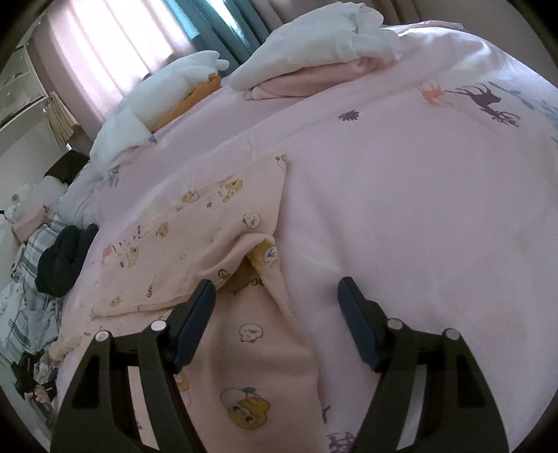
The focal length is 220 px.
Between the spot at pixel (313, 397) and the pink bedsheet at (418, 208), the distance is 11 cm.
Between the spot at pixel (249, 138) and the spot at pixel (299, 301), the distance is 23 cm.
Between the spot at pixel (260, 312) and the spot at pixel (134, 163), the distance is 58 cm.
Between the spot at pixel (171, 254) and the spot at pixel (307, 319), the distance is 16 cm.
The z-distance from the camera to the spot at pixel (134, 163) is 47 cm.
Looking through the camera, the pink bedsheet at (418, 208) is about 10 cm away.
